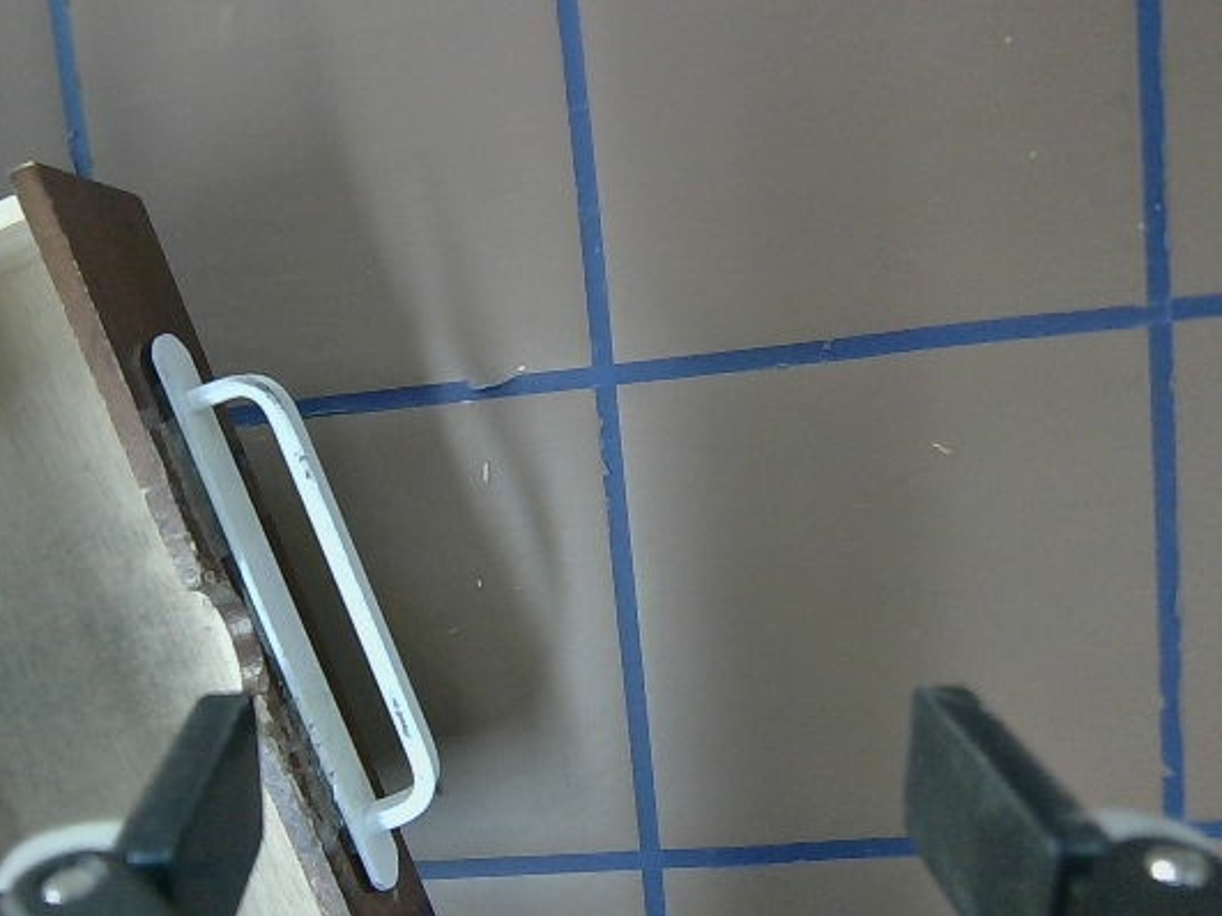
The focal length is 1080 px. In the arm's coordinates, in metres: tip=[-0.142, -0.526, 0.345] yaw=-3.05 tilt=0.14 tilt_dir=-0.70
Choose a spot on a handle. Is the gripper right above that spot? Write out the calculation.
Handle: at (371, 815)
Where the gripper would land: (618, 457)
Error right in the image ≈ -0.081 m
Error up in the image ≈ -0.105 m
Image right, in the arm's axes = (cos(yaw), sin(yaw)) = (cos(-3.05), sin(-3.05)) = (-0.996, -0.091)
Image up, in the arm's axes = (-sin(yaw), cos(yaw)) = (0.091, -0.996)
Move = error right · image right + error up · image up = -0.081 · (-0.996, -0.091) + (-0.105) · (0.091, -0.996) = (0.071, 0.112) m
New position = tip + move = (-0.142, -0.526) + (0.071, 0.112) = (-0.071, -0.414) m
Distance to move = √(0.071² + 0.112²) = 0.133 m
Lined up (within 0.02 m)? 0.133 ≥ 0.02, so no
